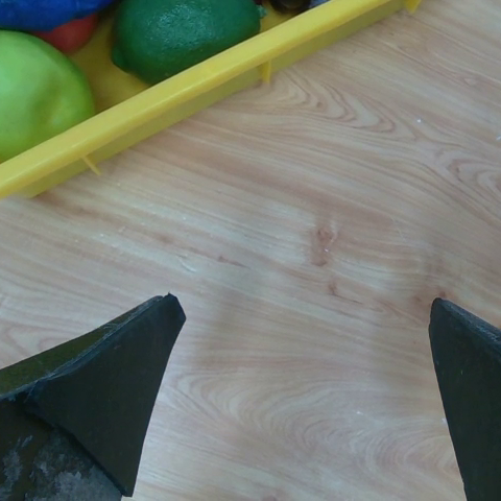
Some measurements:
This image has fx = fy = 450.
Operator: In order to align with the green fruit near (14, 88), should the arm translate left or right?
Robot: Left.
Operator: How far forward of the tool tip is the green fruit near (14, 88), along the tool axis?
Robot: 4.7 in.
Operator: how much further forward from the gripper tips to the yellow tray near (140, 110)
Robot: 5.0 in.
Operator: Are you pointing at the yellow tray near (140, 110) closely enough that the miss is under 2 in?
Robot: No.
